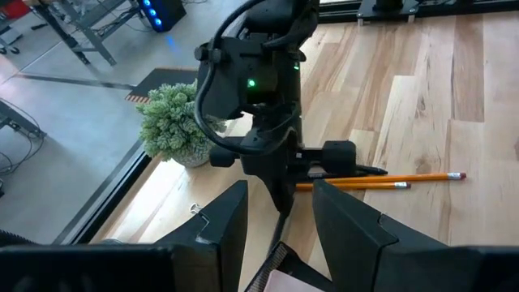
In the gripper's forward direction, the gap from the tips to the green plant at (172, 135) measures 28.9 centimeters.
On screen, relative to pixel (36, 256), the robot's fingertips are higher.
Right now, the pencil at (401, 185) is 29.6 centimeters from the gripper tips.
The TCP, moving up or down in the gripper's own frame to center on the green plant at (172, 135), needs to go 6.4 centimeters down.
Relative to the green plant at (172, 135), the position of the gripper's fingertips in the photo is lower.
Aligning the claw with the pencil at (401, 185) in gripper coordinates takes 17.4 centimeters right and 10.9 centimeters down.
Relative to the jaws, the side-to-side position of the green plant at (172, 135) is 14.8 centimeters left.
